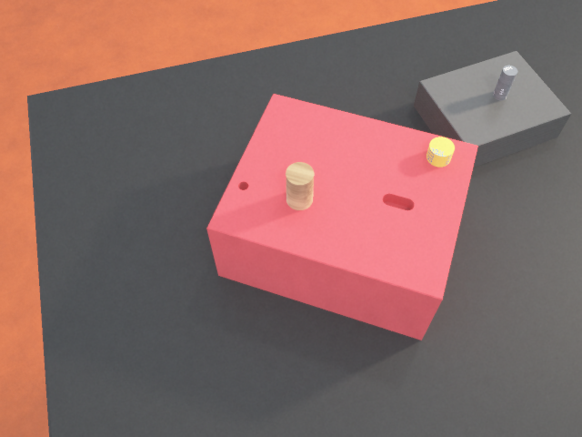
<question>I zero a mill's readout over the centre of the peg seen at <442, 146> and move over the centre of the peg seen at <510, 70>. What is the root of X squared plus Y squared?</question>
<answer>10 centimetres.</answer>
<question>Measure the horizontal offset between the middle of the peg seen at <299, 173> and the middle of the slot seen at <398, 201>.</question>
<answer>5 centimetres.</answer>
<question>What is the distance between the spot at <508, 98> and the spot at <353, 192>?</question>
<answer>15 centimetres.</answer>
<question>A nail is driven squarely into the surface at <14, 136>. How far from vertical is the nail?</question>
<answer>0°.</answer>
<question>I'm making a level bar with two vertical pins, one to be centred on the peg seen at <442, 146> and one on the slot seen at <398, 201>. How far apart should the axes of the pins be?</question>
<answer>4 centimetres.</answer>
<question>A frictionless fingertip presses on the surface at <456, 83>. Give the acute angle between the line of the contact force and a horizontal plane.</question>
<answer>90°.</answer>
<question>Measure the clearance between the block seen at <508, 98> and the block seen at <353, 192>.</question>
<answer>2 centimetres.</answer>
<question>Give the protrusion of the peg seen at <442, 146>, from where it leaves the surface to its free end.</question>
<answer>1 centimetre.</answer>
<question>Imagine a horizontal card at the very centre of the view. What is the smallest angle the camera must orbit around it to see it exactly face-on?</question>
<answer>32°.</answer>
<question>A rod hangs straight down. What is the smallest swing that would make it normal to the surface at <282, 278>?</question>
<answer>90°.</answer>
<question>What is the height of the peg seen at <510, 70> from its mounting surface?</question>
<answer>2 centimetres.</answer>
